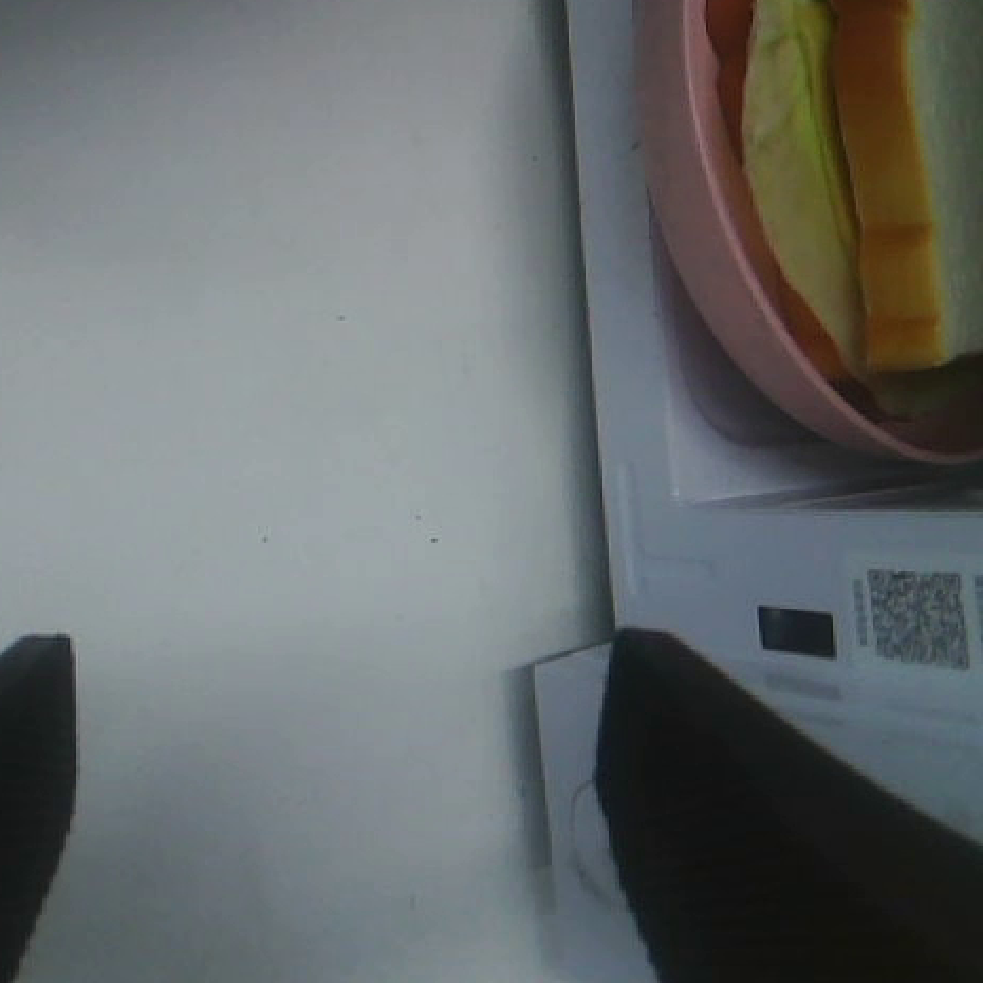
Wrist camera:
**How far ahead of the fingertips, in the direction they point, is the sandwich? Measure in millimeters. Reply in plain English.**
202 mm.

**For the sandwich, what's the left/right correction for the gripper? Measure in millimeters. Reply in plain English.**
From here, 153 mm right.

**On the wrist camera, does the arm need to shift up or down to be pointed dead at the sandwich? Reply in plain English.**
Up.

